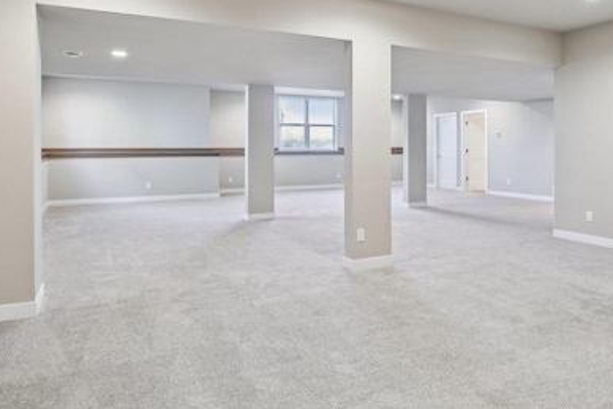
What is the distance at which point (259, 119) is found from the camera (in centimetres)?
814

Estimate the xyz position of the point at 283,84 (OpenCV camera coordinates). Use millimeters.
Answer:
(-369, -2045, 8023)

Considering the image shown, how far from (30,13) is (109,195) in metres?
7.28

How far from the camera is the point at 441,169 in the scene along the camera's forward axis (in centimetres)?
1290

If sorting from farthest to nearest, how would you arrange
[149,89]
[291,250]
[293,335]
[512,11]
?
[149,89], [291,250], [512,11], [293,335]

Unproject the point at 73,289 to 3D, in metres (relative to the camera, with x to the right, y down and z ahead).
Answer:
(-1.89, 0.68, 4.25)

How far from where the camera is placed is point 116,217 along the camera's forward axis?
8.27m

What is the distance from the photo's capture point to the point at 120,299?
156 inches

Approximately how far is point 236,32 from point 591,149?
14.1 feet

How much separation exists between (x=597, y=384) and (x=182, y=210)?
7.67 metres

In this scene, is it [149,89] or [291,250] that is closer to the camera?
[291,250]

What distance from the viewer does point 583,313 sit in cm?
325

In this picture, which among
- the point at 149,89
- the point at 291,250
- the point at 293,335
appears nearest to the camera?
the point at 293,335

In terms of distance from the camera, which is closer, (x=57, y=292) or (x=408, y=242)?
(x=57, y=292)

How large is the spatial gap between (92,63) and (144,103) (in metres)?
3.75

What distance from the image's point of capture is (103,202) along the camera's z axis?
10.1 m

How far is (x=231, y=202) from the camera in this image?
10184 millimetres

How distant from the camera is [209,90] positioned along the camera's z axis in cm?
1093

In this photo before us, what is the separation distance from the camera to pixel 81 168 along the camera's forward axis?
32.9ft

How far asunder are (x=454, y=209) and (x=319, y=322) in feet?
20.1

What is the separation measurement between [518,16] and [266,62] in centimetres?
300

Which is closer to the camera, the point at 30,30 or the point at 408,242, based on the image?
the point at 30,30

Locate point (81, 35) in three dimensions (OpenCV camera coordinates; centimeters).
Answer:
(-217, -166, 476)
